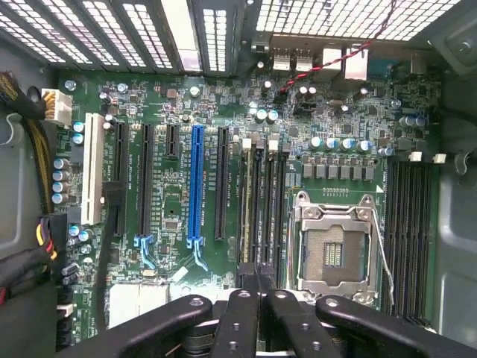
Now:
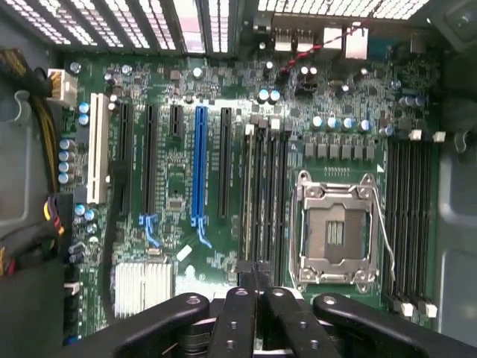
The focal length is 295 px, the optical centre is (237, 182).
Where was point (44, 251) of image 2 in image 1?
[36, 275]
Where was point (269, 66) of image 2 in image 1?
[267, 85]
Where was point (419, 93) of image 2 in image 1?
[419, 113]
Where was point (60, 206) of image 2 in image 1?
[54, 227]
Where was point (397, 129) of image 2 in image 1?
[397, 149]
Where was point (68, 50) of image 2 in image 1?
[63, 67]
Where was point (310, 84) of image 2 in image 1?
[309, 104]
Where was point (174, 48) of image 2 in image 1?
[170, 66]
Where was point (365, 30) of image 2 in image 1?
[365, 51]
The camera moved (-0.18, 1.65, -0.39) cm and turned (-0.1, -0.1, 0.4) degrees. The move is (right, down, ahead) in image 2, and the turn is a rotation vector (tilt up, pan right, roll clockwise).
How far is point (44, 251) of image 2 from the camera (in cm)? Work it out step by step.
In image 1: (36, 275)
Lens distortion: small
Without the rotation = (36, 275) rotated by (0.1, 0.1, -0.4) degrees = (38, 276)
Parallax in y = 276 - 251 = 25 px
Pixels from centre = 276 - 182 = 94 px
Depth = (focal length * move down - pixels from centre * move ahead) / parallax = (295 * 1.65 - 94 * (-0.39)) / 25 = (486.75 - (-36.66)) / 25 = 523.41 / 25 = 20.9 cm
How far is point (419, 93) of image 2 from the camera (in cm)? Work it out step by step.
In image 1: (419, 113)
Lens distortion: small
Without the rotation = (419, 113) rotated by (0.1, 0.1, -0.4) degrees = (419, 111)
Parallax in y = 111 - 93 = 18 px
Pixels from centre = 111 - 182 = -71 px
Depth = (focal length * move down - pixels from centre * move ahead) / parallax = (295 * 1.65 - (-71) * (-0.39)) / 18 = (486.75 - 27.69) / 18 = 459.06 / 18 = 25.5 cm
